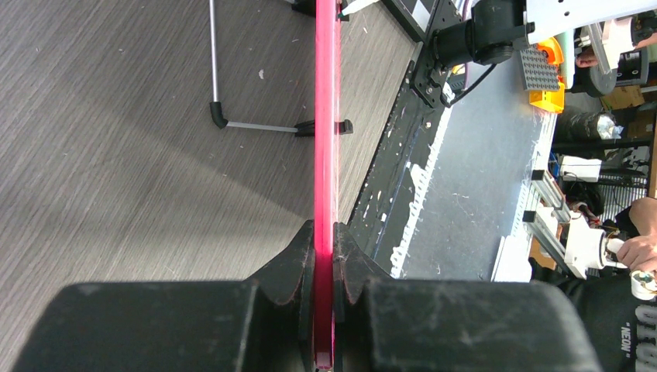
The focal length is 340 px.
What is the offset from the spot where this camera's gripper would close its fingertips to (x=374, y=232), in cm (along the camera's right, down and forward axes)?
(6.8, 4.4, 32.3)

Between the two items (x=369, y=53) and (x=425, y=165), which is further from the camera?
(x=425, y=165)

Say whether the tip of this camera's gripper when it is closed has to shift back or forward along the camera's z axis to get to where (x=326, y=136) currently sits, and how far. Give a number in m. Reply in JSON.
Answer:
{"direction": "back", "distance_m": 0.045}

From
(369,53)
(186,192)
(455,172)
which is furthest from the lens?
(455,172)

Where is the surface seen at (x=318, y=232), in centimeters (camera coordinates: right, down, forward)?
(-0.3, 1.4, 10.7)

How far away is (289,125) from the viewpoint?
0.383 m

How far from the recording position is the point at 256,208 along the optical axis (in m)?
0.358

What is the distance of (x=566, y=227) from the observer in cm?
95.9

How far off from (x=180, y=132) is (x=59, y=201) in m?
0.108

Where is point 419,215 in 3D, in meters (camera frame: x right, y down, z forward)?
(0.146, 0.044, 0.537)

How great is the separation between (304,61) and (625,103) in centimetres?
395.4

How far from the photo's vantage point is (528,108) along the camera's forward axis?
81.4 cm

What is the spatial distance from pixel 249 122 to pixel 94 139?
13.9cm

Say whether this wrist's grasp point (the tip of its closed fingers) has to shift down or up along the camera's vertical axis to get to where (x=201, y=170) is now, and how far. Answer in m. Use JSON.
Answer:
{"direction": "up", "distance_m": 0.034}

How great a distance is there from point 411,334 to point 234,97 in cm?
34.4

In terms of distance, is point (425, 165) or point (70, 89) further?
point (425, 165)

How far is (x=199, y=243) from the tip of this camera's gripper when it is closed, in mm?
213

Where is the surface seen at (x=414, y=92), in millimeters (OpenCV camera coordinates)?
(137, -151, 529)

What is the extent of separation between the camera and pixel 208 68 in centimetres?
32.4

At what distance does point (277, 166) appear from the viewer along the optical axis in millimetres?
374

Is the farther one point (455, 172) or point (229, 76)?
point (455, 172)

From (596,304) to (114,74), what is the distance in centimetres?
108.3

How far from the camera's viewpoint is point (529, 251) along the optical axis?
83.0 centimetres

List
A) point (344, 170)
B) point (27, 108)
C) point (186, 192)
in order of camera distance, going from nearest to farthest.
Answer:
point (27, 108)
point (186, 192)
point (344, 170)

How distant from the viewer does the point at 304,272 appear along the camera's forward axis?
89 mm

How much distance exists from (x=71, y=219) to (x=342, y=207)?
0.921 ft

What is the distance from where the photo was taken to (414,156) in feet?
1.733
